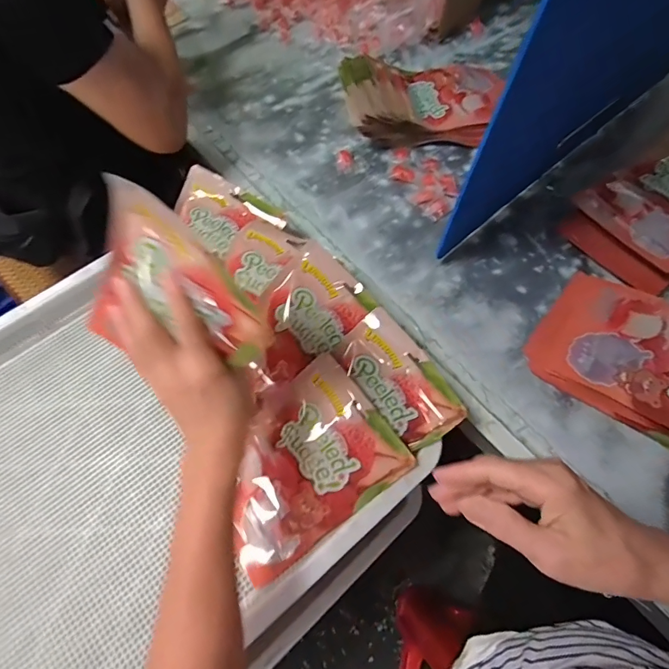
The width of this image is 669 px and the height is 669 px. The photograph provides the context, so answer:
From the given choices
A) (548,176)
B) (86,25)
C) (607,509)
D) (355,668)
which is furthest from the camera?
(355,668)

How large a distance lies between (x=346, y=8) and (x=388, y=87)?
1.161 ft

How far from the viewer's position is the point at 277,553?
1.478ft

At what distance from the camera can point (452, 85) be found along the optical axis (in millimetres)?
720

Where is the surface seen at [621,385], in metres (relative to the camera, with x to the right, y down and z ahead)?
(0.318, 0.056, 0.466)

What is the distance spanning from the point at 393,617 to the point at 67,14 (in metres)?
1.172

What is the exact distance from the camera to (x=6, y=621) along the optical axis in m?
0.441

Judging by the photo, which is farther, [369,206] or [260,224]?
[369,206]

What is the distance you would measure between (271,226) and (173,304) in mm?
271

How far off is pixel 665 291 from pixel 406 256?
0.341m

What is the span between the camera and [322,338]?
0.489m

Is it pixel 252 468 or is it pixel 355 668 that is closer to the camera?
pixel 252 468

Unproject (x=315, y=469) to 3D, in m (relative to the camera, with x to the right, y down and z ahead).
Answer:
(-0.020, 0.143, 0.444)

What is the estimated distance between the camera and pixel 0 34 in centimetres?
41.9

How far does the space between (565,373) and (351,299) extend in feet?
0.874

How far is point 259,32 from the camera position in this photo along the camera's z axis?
0.869m

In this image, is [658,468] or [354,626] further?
[354,626]

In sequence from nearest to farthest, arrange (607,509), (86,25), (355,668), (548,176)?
(607,509) → (86,25) → (548,176) → (355,668)

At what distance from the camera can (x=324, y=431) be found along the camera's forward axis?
449mm

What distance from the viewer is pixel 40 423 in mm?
526

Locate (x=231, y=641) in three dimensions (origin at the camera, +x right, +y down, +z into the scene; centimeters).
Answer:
(-7.6, 22.6, 31.0)

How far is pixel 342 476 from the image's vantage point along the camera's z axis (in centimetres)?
44.2

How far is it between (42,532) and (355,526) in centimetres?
35.8
